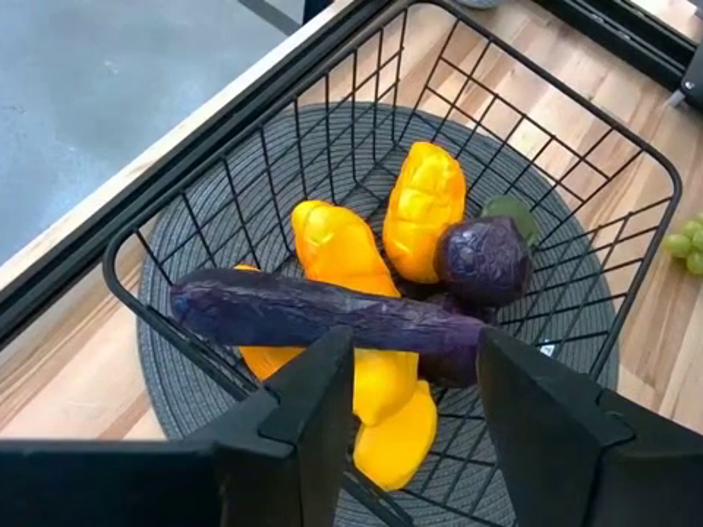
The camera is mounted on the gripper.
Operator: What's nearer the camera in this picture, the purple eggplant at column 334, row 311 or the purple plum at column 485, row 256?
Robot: The purple eggplant.
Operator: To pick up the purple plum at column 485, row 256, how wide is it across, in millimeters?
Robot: 55 millimeters.
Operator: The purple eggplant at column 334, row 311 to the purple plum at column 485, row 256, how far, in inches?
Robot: 4.0 inches.
